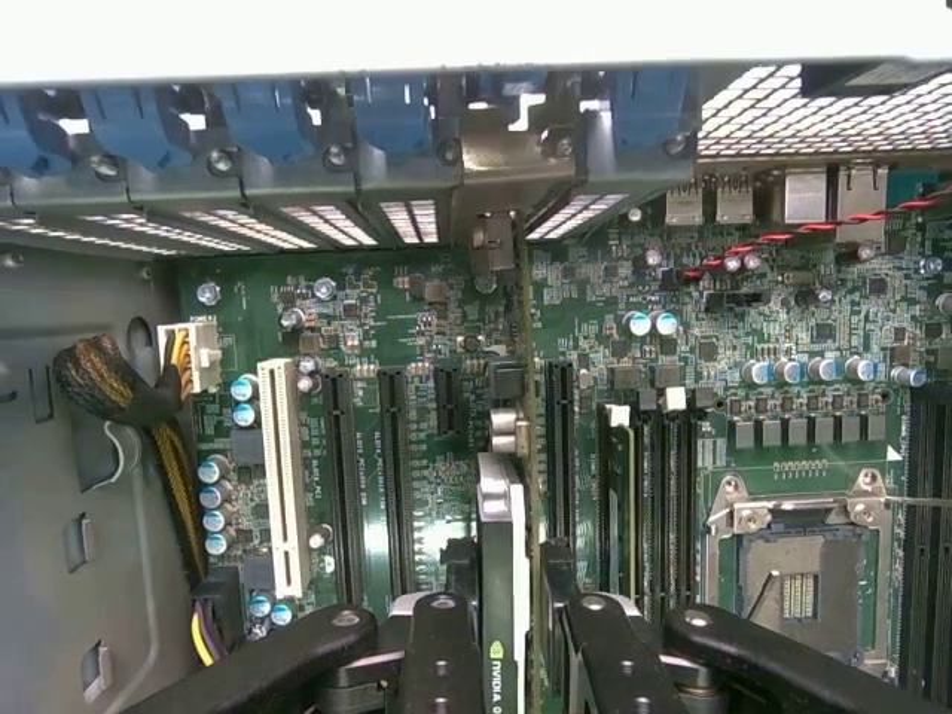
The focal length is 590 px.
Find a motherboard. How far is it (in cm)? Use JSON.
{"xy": [719, 417], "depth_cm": 22.7}
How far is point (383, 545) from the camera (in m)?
0.23
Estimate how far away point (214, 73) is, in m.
0.06
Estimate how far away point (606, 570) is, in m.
0.23
